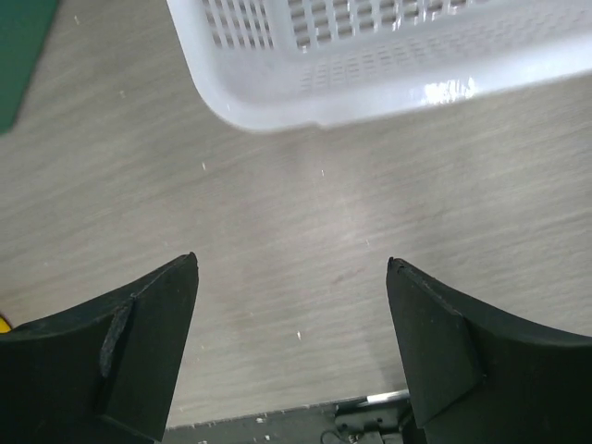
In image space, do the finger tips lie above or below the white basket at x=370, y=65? below
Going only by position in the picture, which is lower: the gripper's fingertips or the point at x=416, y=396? the point at x=416, y=396
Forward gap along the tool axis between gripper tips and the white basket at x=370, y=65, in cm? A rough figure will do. 13
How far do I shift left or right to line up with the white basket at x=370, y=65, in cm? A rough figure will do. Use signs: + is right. 5
